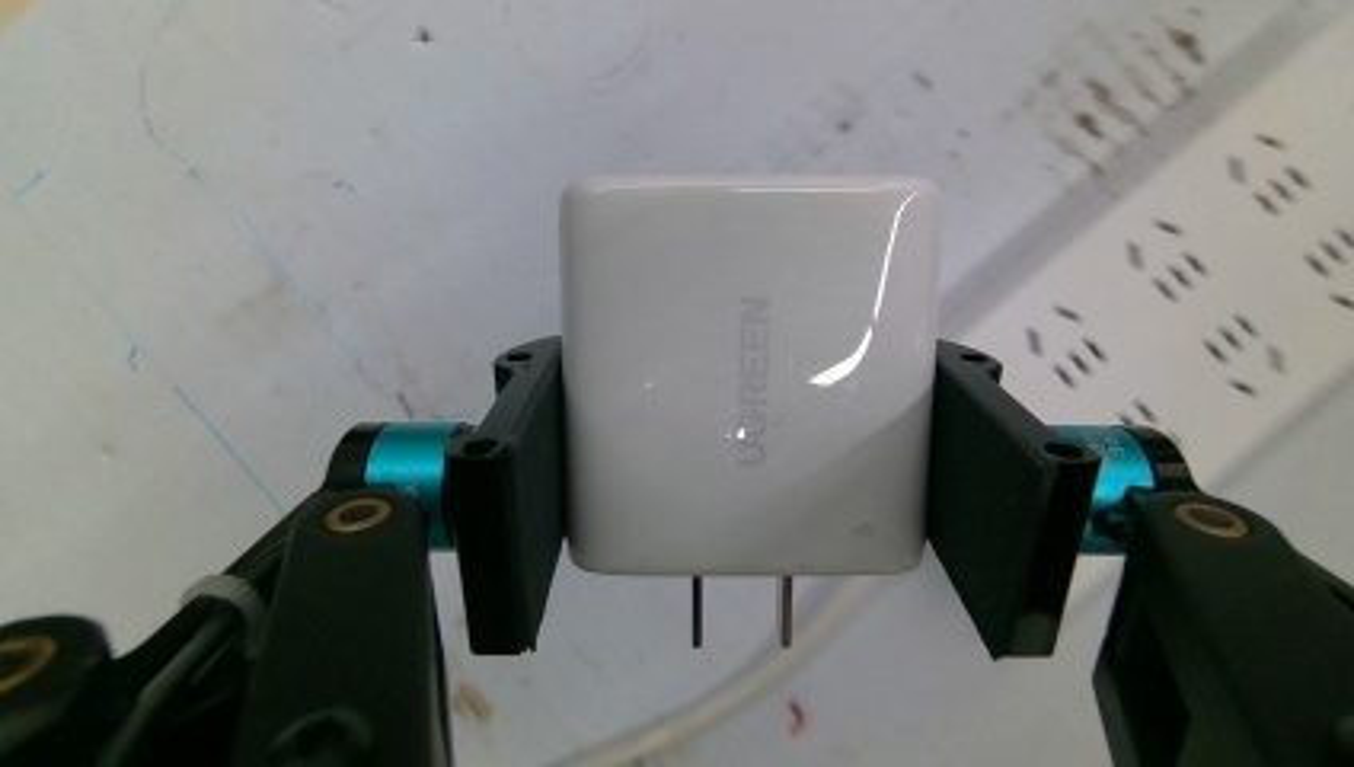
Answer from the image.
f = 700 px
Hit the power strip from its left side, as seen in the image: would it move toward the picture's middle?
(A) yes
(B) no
B
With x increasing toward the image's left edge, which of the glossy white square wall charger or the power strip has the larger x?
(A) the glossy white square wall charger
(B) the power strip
A
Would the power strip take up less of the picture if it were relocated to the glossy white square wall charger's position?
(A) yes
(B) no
B
